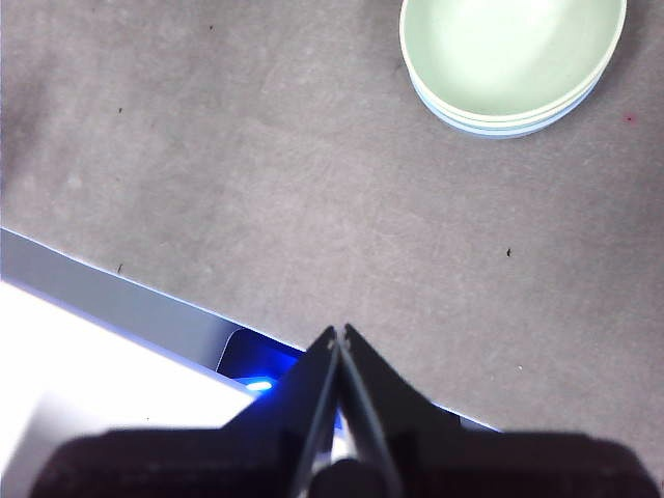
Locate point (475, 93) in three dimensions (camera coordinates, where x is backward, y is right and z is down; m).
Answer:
(-0.376, 0.108, -0.123)

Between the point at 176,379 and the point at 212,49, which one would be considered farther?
the point at 212,49

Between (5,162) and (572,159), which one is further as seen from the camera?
(5,162)

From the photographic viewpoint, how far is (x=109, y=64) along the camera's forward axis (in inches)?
18.73

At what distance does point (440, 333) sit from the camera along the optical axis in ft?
1.194

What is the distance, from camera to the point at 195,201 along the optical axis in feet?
1.415

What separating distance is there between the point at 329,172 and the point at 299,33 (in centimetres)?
13.6

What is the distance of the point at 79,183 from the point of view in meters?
0.465

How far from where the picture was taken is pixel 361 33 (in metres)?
0.415

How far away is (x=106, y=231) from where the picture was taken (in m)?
0.450

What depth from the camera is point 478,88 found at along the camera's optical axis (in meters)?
0.377

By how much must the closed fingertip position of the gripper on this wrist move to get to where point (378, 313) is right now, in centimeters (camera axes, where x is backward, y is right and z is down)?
(-24.4, 3.1, 2.8)

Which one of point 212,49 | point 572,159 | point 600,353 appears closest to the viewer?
point 600,353

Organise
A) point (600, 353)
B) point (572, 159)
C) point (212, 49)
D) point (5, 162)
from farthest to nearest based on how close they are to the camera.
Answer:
point (5, 162) → point (212, 49) → point (572, 159) → point (600, 353)

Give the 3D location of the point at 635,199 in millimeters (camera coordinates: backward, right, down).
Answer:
(-344, 216, -35)

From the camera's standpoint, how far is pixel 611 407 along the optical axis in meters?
0.329

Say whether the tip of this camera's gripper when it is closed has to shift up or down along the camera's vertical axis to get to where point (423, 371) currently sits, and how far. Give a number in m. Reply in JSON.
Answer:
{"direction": "down", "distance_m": 0.071}

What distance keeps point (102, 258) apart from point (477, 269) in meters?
0.343

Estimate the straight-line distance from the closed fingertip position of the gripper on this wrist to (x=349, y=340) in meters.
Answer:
0.014

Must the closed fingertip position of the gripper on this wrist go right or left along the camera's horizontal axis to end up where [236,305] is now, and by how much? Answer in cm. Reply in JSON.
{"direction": "left", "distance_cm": 9.1}

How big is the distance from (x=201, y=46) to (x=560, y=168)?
0.342 meters

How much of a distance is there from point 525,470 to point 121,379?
1.433 ft

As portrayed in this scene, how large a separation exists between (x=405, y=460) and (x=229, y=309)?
361 millimetres

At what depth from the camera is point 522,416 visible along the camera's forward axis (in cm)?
34.2

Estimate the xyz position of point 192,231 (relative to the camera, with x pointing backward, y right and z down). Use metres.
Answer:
(-0.428, -0.135, -0.014)

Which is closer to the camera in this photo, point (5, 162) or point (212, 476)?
point (212, 476)

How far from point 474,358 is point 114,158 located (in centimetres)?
37.9
